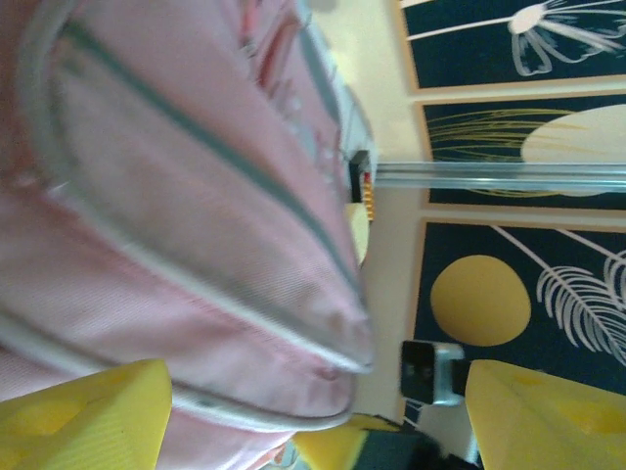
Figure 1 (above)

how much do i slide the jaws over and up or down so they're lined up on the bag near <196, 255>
The sideways and vertical offset from the gripper's axis to the bag near <196, 255> is 40 millimeters left and 9 millimeters up.
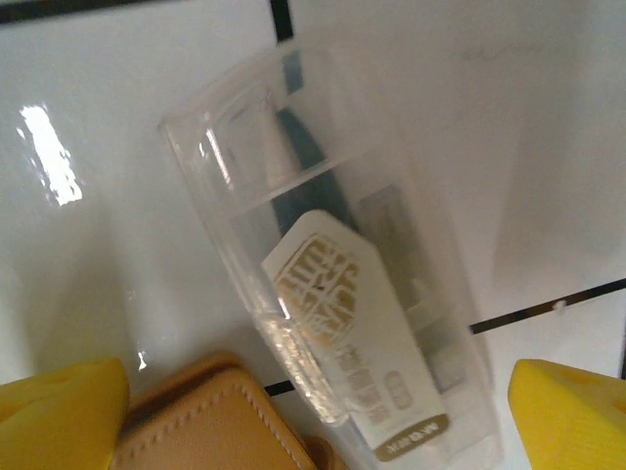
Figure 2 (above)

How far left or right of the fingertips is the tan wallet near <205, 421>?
Measured sideways from the fingers, the position of the tan wallet near <205, 421> is 26 millimeters left.
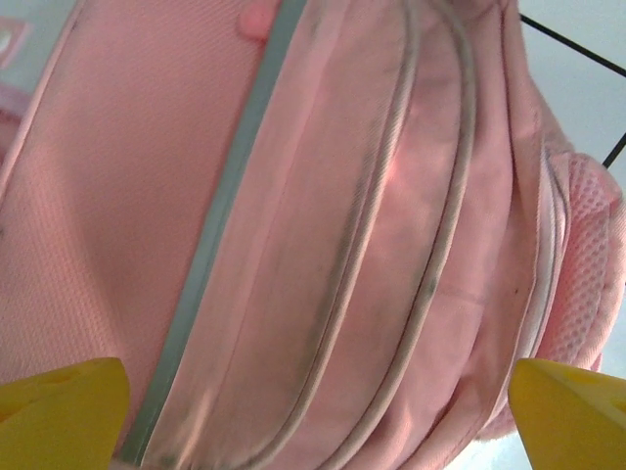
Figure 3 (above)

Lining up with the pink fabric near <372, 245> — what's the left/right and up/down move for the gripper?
Lining the jaws up with the pink fabric near <372, 245> requires a translation of 20 millimeters right and 9 millimeters up.
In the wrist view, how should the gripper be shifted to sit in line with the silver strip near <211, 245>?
The lateral and vertical move bringing the gripper in line with the silver strip near <211, 245> is 39 millimeters left and 6 millimeters up.
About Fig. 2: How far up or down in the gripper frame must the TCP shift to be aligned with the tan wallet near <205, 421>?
Seen from the wrist camera, the tan wallet near <205, 421> sits off the gripper axis vertically, at 7 millimeters down.
